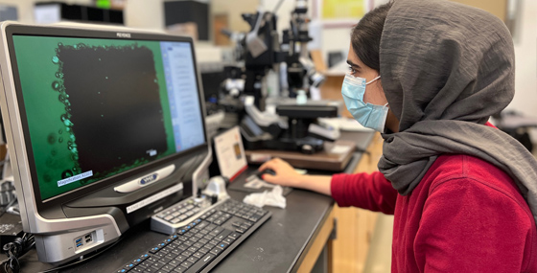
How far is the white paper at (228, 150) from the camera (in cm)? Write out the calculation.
Edge pixels: (224, 131), (234, 178)
Actual size ≈ 17.6 cm
Apparent size = √((234 − 224)² + (178 − 131)²) = 48 px
Focal length ≈ 370 px
Depth = focal length × actual size ÷ apparent size = 370 × 17.6 ÷ 48 = 135.7 cm
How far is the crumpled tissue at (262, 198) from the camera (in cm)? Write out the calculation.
Edge pixels: (243, 199), (286, 202)
Actual size ≈ 12.7 cm
Apparent size = √((286 − 243)² + (202 − 199)²) = 43 px
Depth = focal length × actual size ÷ apparent size = 370 × 12.7 ÷ 43 = 109.3 cm
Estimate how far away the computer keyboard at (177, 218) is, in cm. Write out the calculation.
Edge pixels: (151, 230), (209, 200)
Actual size ≈ 16.5 cm
Apparent size = √((209 − 151)² + (230 − 200)²) = 65 px
Depth = focal length × actual size ÷ apparent size = 370 × 16.5 ÷ 65 = 93.9 cm
